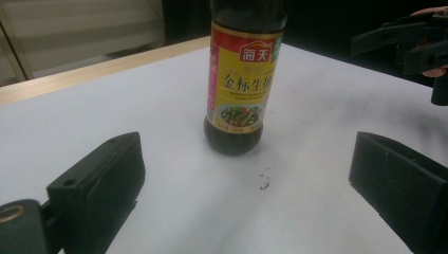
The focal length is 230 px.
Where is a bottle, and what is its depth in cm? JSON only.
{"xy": [247, 20], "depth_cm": 16.4}
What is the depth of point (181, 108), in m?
0.316
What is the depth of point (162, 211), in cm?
19.3
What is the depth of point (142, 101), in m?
0.320
